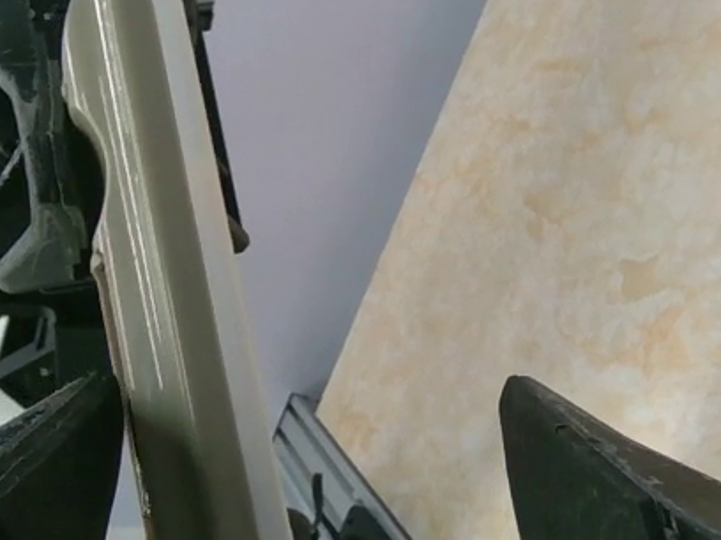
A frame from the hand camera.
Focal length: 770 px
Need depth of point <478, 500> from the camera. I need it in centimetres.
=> 52.9 centimetres
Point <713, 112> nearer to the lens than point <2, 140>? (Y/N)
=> N
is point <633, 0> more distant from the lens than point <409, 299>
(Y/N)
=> N
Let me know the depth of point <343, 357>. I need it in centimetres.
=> 76.7 centimetres
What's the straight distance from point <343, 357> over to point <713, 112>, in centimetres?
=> 42.2 centimetres
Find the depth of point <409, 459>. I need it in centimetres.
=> 61.2 centimetres
